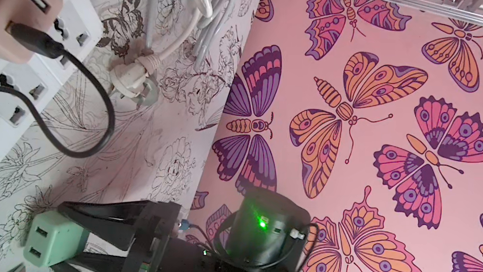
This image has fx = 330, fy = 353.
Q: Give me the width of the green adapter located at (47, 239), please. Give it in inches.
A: 1.8 inches
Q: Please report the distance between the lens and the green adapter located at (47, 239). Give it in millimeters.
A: 283 millimeters
